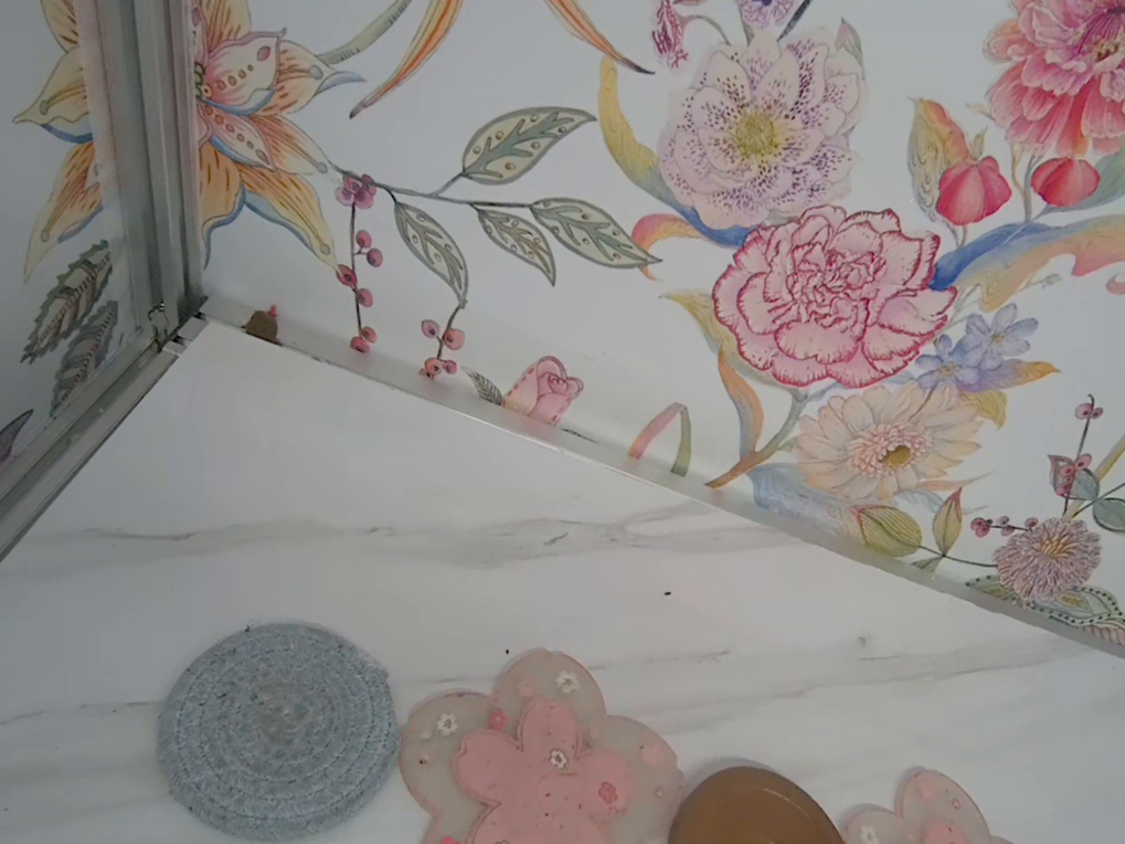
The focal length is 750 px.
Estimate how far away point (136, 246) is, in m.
0.505
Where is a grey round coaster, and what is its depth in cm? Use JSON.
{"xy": [277, 728], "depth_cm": 36.5}
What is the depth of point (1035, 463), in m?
0.589
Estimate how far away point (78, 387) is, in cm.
50.5
